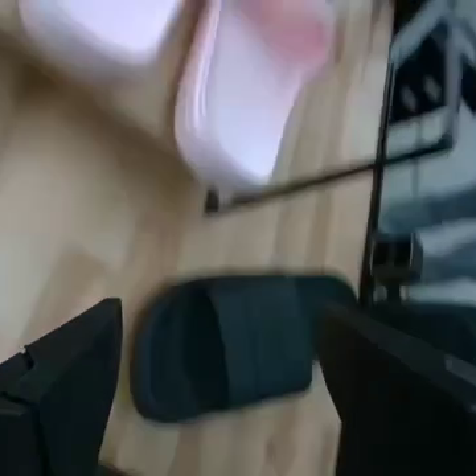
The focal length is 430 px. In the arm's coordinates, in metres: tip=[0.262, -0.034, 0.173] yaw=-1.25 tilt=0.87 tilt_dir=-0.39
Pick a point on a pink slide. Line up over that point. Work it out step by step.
Pink slide: pixel (263, 39)
Spot straight below the gripper: (16, 340)
Error right in the image ~ 0.121 m
Error up in the image ~ 0.204 m
Image right, in the arm's axes = (cos(yaw), sin(yaw)) = (cos(-1.25), sin(-1.25)) = (0.315, -0.949)
Image up, in the arm's axes = (-sin(yaw), cos(yaw)) = (0.949, 0.315)
Move = error right * image right + error up * image up = 0.121 * (0.315, -0.949) + 0.204 * (0.949, 0.315) = (0.232, -0.051) m
Target = tip + move = (0.262, -0.034) + (0.232, -0.051) = (0.494, -0.085) m
Length of the move = sqrt(0.232**2 + (-0.051)**2) = 0.238 m
Already lined up (within 0.02 m)? 0.238 >= 0.02, so no
